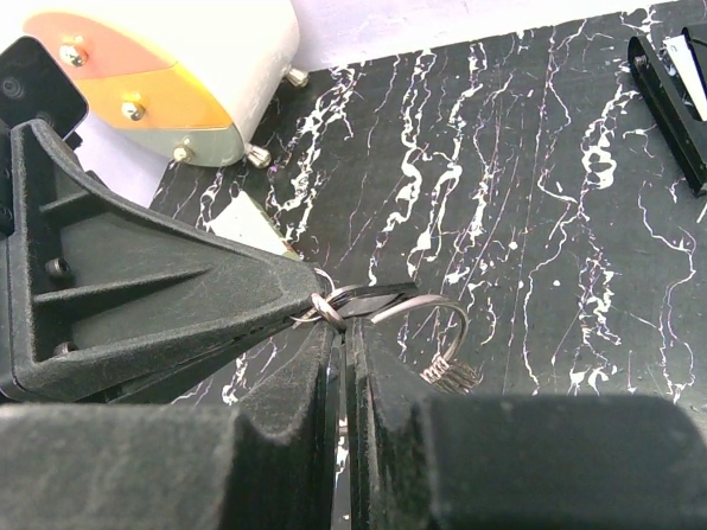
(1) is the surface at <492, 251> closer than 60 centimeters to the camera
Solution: yes
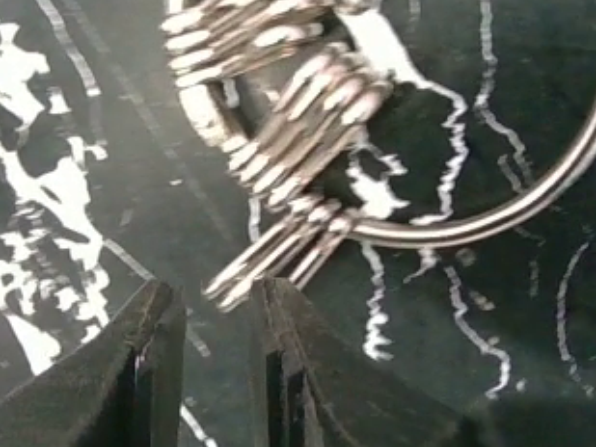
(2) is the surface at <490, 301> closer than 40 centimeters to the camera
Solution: yes
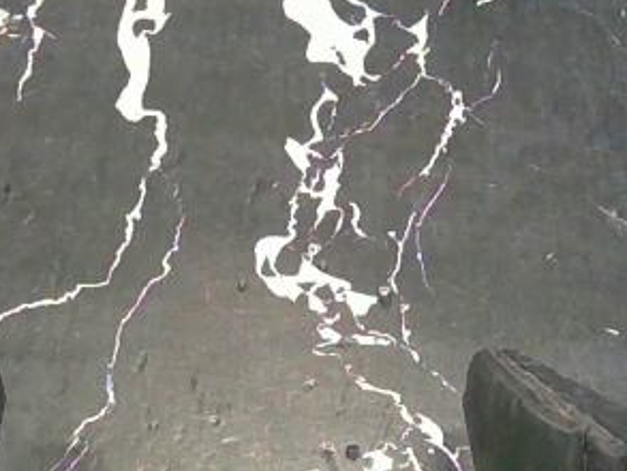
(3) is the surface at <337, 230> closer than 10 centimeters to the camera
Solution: no
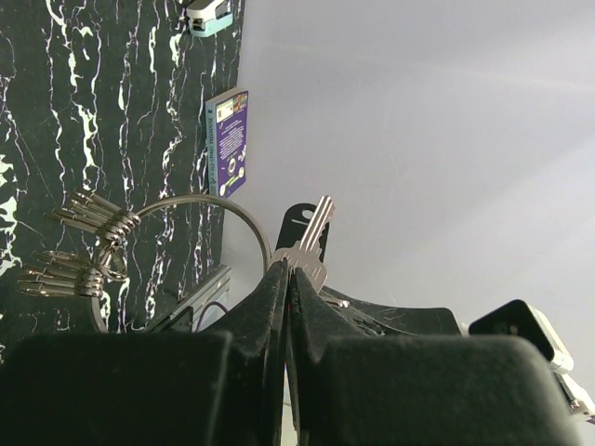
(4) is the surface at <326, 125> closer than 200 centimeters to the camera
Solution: yes
